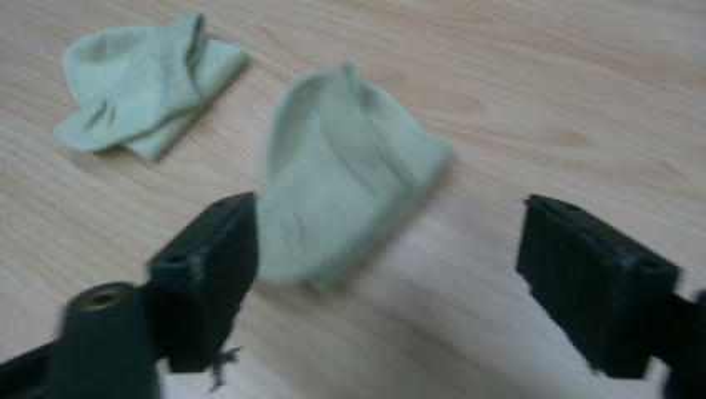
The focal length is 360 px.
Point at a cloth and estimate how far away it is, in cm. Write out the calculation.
Position in the image: (348, 180)
Opposite edges: (270, 138), (386, 237)
Size in pixels = √((386 - 270)² + (237 - 138)²) = 153 px
Real size ≈ 7.0 cm
Depth = focal length × real size / size in pixels = 360 × 7.0 / 153 = 16.5 cm
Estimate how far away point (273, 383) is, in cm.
12.6
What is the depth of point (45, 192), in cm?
17.6
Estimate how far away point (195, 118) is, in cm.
18.6
